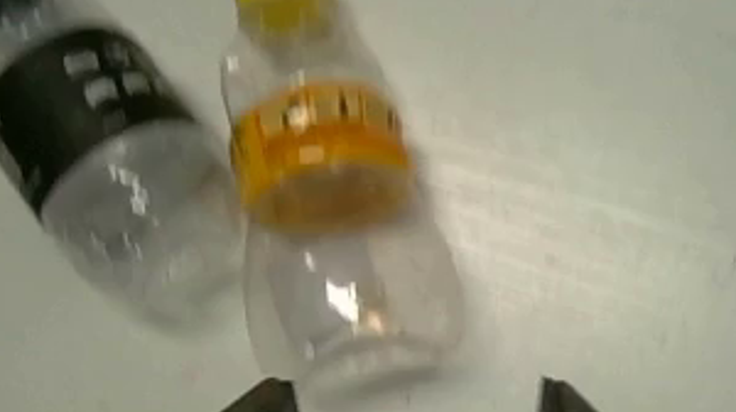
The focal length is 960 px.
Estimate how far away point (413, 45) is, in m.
0.344
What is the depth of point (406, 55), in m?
0.343
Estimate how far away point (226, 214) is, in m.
0.314
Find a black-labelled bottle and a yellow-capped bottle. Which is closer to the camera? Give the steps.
Black-labelled bottle: pixel (121, 172), depth ~ 28.8 cm
Yellow-capped bottle: pixel (349, 270), depth ~ 32.2 cm
Comparison: 28.8 < 32.2
Answer: black-labelled bottle
